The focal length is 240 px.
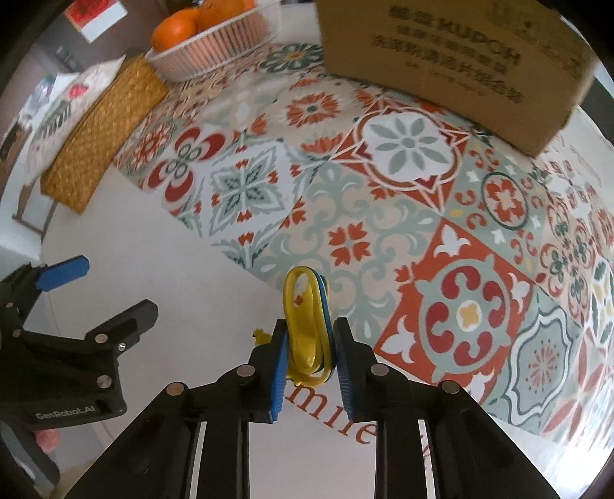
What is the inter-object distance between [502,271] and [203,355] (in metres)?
0.219

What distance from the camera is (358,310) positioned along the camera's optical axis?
13.7cm

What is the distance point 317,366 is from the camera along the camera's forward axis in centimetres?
10.2

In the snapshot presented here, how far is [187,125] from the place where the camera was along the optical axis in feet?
0.702

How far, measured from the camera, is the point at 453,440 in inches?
1.59

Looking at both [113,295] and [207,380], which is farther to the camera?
[113,295]

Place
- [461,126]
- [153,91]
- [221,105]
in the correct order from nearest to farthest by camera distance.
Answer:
[461,126], [221,105], [153,91]

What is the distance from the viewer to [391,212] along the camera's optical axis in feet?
0.484

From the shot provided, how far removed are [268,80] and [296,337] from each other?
10.65 inches

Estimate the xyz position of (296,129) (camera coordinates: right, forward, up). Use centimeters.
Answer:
(-1.2, 17.8, 11.5)

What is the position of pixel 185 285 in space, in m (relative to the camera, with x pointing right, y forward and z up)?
(-0.095, 0.162, -0.016)

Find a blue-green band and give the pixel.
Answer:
[324, 307]

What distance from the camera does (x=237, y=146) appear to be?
185 mm

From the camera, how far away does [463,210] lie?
0.139 metres

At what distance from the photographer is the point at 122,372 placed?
0.515 ft

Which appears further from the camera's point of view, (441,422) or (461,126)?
(461,126)

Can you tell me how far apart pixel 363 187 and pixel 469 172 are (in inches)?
3.57

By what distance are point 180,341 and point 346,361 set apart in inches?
5.35
